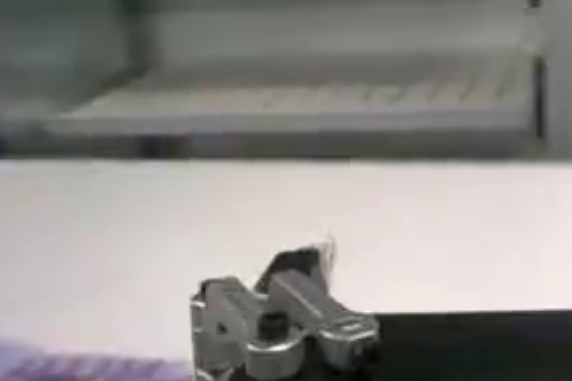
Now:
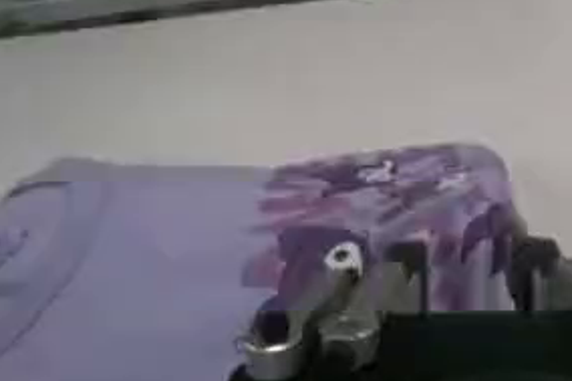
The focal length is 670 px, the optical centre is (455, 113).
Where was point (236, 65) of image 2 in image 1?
[239, 222]
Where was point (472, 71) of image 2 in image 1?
[459, 264]
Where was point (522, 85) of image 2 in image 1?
[505, 288]
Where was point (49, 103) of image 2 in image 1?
[56, 238]
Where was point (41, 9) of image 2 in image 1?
[67, 122]
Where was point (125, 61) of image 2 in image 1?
[136, 201]
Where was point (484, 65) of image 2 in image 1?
[472, 259]
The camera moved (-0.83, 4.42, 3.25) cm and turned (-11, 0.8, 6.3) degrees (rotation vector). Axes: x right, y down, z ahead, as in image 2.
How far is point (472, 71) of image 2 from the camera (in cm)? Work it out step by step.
In image 1: (459, 264)
Lens distortion: small
With the camera's turn undone = (459, 264) rotated by (11, -0.8, -6.3) degrees = (459, 132)
Disparity in y = 132 − 71 = 61 px
Pixels from centre = 132 − 113 = 19 px
Depth = (focal length × move down − pixels from centre × move ahead) ÷ disparity = (670 × 4.42 − 19 × 3.25) ÷ 61 = (2961.4 − 61.75) ÷ 61 = 2899.65 ÷ 61 = 47.5 cm
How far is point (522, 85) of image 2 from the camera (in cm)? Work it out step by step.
In image 1: (505, 288)
Lens distortion: small
With the camera's turn undone = (505, 288) rotated by (11, -0.8, -6.3) degrees = (506, 150)
Disparity in y = 150 − 85 = 65 px
Pixels from centre = 150 − 113 = 37 px
Depth = (focal length × move down − pixels from centre × move ahead) ÷ disparity = (670 × 4.42 − 37 × 3.25) ÷ 65 = (2961.4 − 120.25) ÷ 65 = 2841.15 ÷ 65 = 43.7 cm
